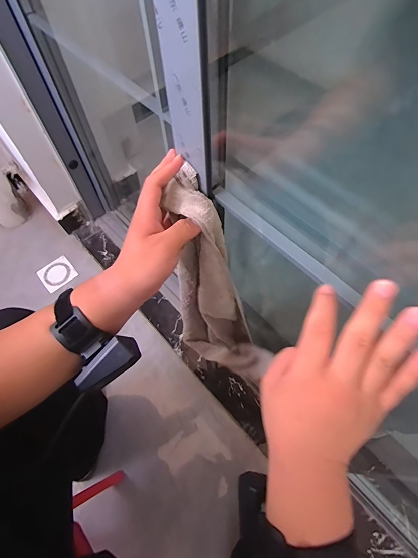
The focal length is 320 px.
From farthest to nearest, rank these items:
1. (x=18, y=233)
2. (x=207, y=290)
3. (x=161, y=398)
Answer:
(x=18, y=233) > (x=161, y=398) > (x=207, y=290)

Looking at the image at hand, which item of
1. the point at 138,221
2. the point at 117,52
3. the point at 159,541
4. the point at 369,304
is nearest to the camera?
the point at 369,304

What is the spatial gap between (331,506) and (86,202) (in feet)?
3.28

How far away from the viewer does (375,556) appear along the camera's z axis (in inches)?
26.55

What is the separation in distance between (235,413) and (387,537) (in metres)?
0.40

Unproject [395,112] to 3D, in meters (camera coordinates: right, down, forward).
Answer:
(1.222, -1.087, 2.128)

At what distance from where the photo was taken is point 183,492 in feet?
2.38

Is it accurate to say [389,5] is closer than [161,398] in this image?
No

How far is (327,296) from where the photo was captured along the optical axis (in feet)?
0.89

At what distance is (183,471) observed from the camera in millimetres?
751

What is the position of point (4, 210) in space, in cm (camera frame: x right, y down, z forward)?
(-69.3, -23.1, 110.2)

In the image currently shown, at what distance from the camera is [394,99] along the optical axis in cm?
212.0

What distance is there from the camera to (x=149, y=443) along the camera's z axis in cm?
80.4

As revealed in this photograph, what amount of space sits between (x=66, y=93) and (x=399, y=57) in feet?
7.29

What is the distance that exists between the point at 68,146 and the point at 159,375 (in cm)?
66.0

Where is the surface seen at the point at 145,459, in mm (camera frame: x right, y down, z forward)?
(-152, 434, 784)

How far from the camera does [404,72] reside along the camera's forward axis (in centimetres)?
204.6

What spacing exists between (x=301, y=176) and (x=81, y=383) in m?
0.34

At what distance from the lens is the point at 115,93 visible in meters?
1.10

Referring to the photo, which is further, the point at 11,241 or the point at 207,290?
the point at 11,241

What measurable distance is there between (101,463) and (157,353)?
11.44 inches

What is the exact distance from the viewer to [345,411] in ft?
0.79

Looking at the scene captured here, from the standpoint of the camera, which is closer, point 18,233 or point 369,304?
point 369,304
